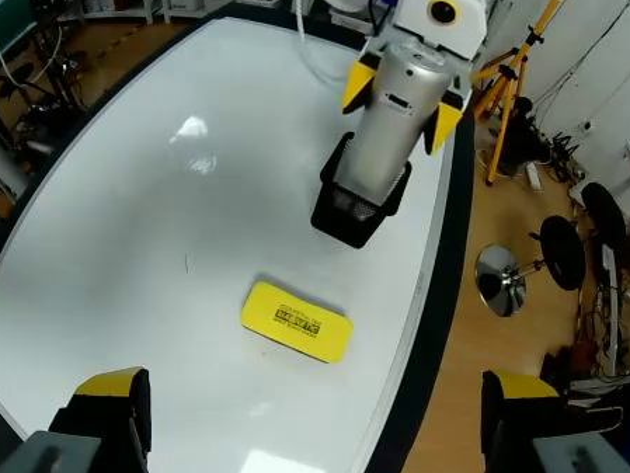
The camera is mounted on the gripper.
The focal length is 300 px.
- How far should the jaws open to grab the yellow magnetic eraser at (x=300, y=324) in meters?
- 0.046 m.
